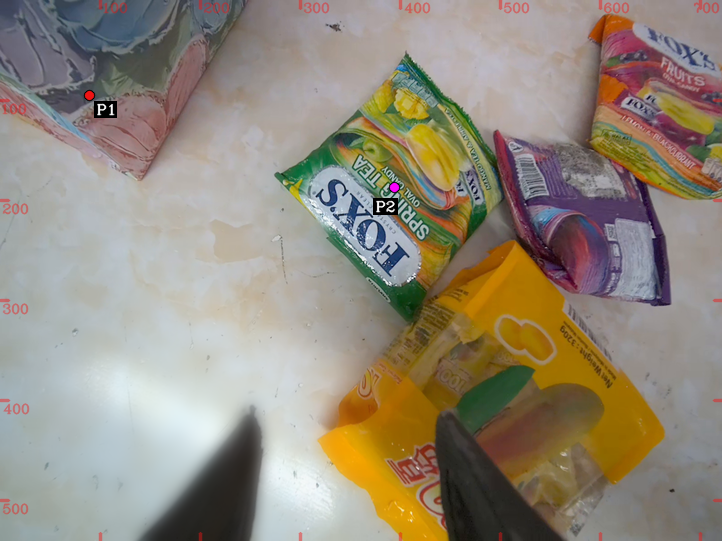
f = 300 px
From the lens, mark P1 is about 0.14 m away.
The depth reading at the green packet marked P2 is 0.21 m.
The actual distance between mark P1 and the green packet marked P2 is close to 0.17 m.
